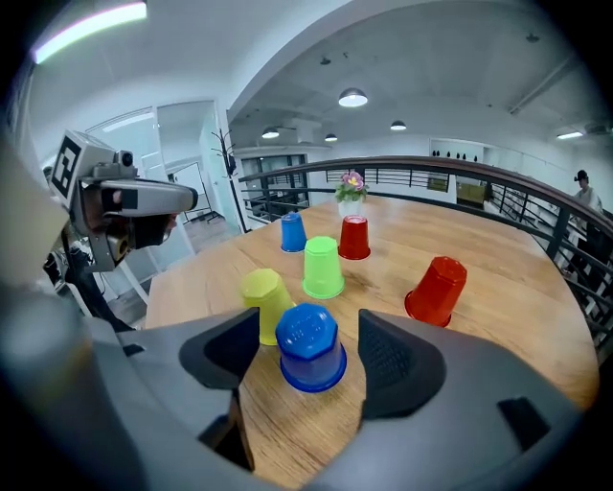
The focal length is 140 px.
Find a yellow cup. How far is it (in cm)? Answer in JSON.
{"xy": [266, 301], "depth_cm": 13.7}
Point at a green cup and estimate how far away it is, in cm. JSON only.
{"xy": [322, 268], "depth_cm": 20.0}
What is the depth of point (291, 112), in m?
3.938
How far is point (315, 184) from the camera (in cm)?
638.0
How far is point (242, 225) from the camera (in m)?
2.345
